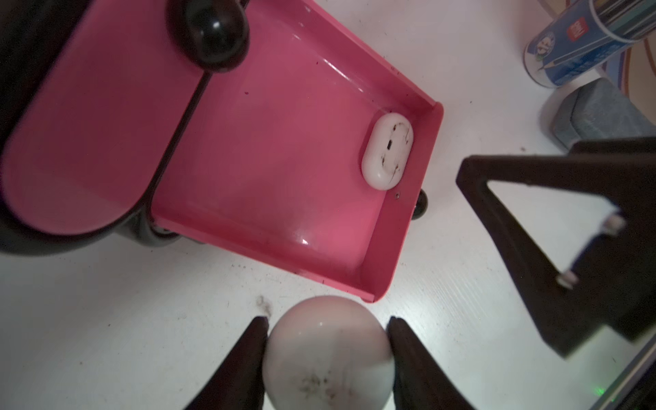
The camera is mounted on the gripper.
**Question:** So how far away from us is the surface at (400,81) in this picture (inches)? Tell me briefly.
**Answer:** Estimated at 8.1 in.

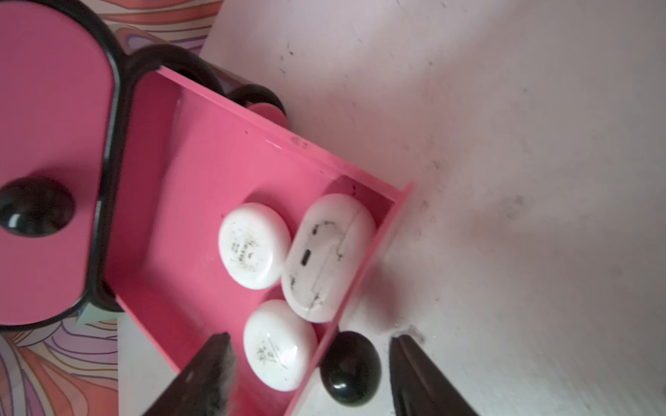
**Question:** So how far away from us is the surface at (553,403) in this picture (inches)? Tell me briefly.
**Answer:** Estimated at 4.4 in.

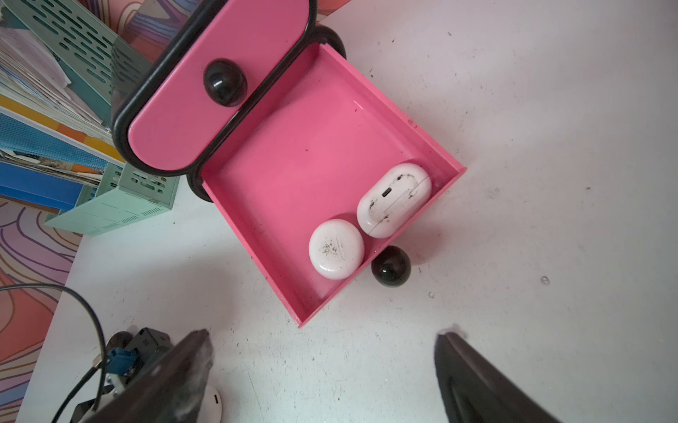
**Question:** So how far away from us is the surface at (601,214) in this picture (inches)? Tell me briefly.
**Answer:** Estimated at 6.8 in.

